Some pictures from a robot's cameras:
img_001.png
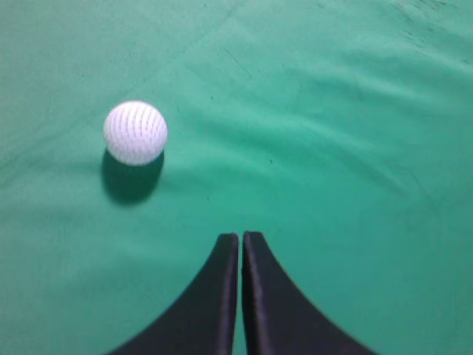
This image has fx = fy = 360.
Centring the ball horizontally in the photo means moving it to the right.
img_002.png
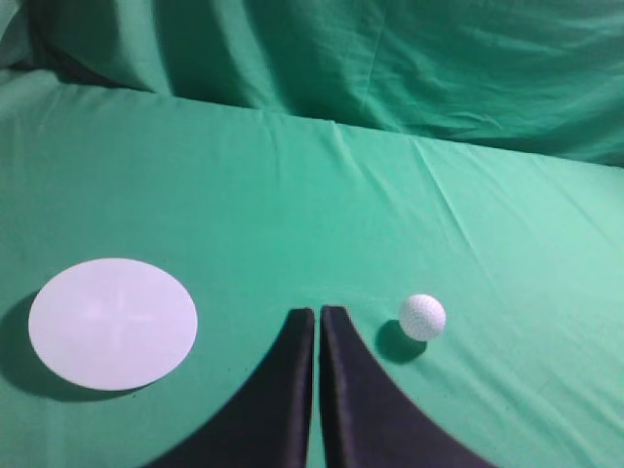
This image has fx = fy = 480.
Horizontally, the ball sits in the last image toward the right.
